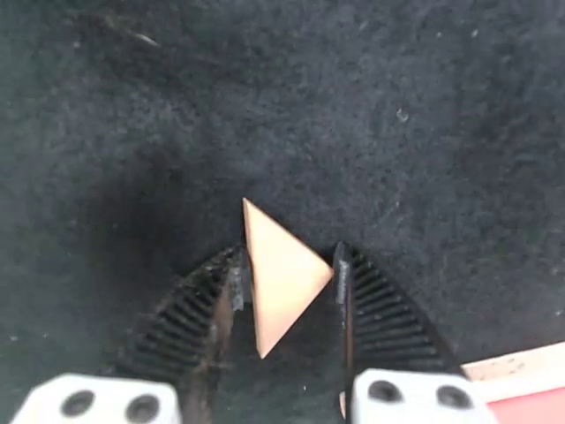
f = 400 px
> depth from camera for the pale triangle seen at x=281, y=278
12.4 cm
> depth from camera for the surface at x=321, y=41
10.0 cm
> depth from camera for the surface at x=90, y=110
11.0 cm
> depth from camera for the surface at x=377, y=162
11.3 cm
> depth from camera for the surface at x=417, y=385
7.6 cm
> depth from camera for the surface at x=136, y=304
13.9 cm
